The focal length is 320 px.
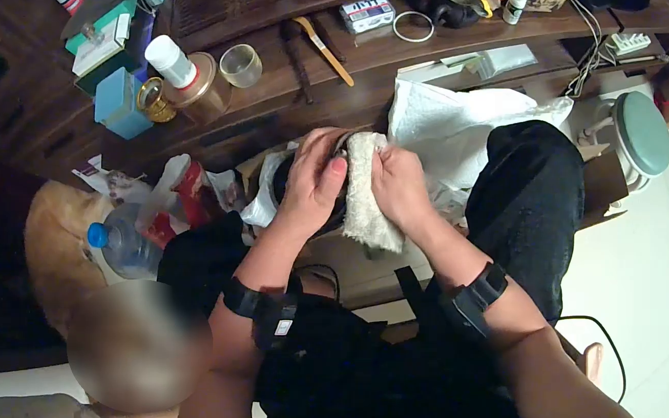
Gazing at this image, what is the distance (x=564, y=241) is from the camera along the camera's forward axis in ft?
1.151

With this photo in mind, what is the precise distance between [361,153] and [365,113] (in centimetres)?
36.2

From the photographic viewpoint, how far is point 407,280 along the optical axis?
536 mm

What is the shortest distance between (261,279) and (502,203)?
0.329 m

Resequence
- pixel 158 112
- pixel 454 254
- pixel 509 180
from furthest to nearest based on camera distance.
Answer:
pixel 158 112 > pixel 509 180 > pixel 454 254

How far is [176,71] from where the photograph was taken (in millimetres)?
378

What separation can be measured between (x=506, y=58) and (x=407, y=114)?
0.327 m

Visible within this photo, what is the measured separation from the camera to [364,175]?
0.327 meters

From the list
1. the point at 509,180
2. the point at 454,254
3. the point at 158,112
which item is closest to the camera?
the point at 454,254

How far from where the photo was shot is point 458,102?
1.828ft

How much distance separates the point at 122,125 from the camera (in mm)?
460

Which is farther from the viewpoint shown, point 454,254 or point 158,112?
point 158,112

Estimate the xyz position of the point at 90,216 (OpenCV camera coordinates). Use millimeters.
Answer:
(-986, 53, 999)

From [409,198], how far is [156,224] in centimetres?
48.5

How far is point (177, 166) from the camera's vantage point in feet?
1.922

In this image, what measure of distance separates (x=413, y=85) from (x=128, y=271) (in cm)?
79.7

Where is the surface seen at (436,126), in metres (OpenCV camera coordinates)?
(0.204, -0.162, 0.592)

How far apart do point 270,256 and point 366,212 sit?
114mm

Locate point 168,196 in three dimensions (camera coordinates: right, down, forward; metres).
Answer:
(-0.350, -0.021, 0.603)

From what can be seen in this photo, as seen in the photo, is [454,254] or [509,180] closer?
[454,254]

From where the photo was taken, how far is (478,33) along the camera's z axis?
455 mm

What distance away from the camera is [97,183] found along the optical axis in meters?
0.699
